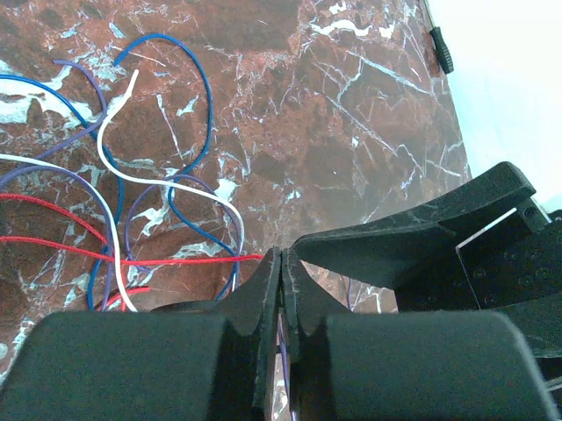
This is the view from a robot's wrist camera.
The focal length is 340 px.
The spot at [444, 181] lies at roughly 20.0 in from the camera.
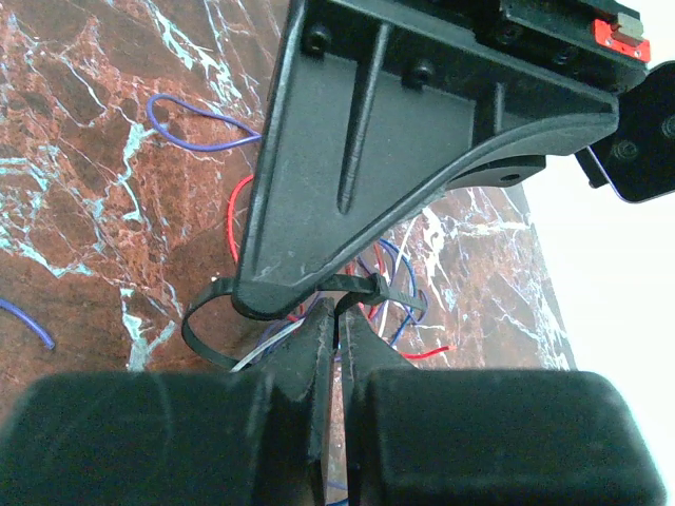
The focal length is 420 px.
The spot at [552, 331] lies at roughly 18.7 in from the camera.
